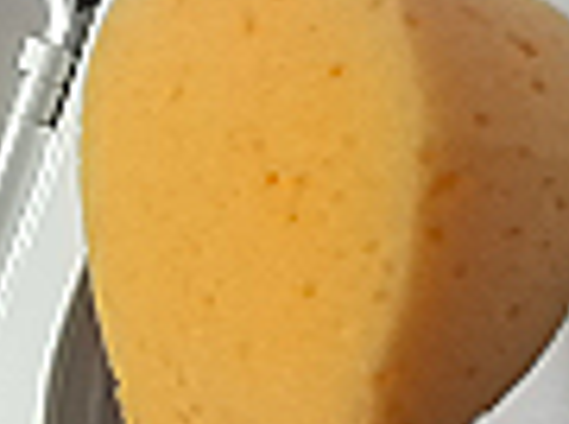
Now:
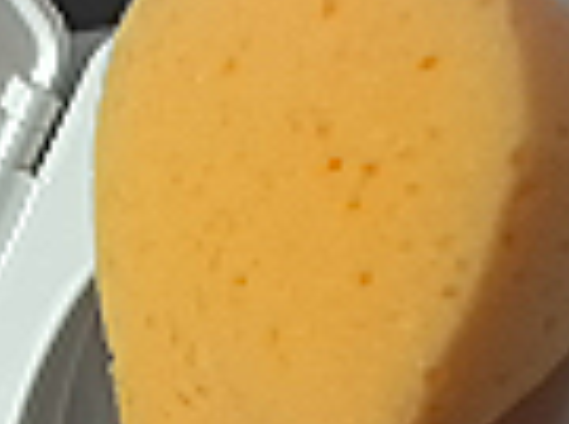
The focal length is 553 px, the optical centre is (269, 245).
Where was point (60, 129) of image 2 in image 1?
[74, 82]
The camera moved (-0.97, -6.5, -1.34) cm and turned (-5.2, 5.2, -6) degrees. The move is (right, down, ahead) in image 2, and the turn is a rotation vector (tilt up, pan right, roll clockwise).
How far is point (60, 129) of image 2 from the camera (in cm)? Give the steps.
Match in image 1: (74, 82)
Lens distortion: small
Without the rotation = (74, 82) rotated by (5.2, -5.2, 6) degrees = (30, -5)
Disparity in y = -5 - 129 = -134 px
Pixels from centre = -5 - 245 = -250 px
Depth = (focal length · move down - pixels from centre · move ahead) / disparity = (553 · (-6.5) - (-250) · (-1.34)) / (-134) = (-3594.5 - 335) / (-134) = -3929.5 / (-134) = 29.3 cm
